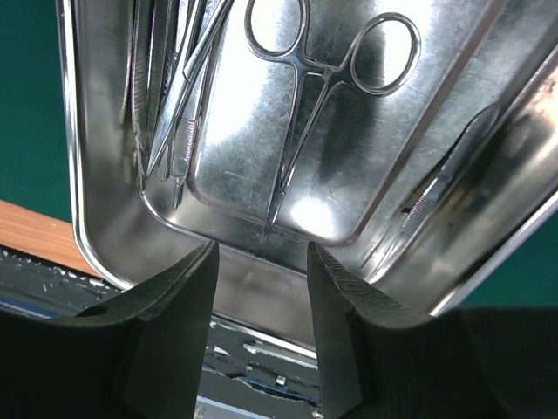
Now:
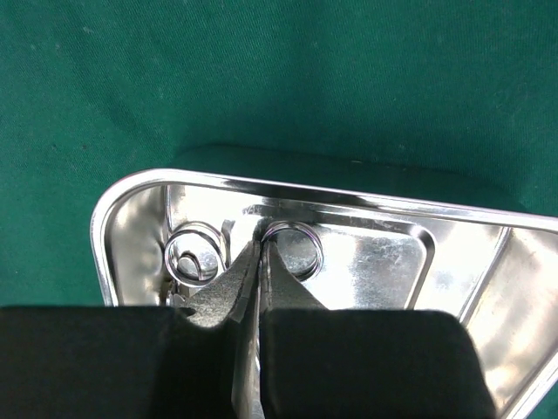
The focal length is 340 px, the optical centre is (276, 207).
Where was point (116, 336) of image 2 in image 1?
on the gripper
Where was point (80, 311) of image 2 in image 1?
on the gripper
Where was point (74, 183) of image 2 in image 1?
out of view
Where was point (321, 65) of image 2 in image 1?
out of view
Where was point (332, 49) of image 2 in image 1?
out of view
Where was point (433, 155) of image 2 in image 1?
out of view
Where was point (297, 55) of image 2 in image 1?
out of view
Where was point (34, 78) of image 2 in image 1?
out of view
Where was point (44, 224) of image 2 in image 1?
out of view
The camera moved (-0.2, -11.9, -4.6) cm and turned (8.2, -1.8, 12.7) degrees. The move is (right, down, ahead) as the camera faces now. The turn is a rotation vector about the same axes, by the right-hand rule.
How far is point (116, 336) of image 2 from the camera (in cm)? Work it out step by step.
Same point in image 1: it moves with the camera, so can't triangulate
Depth ≈ 3.1 cm
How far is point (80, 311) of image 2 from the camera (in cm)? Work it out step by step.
Same point in image 1: it moves with the camera, so can't triangulate
Depth ≈ 3.3 cm
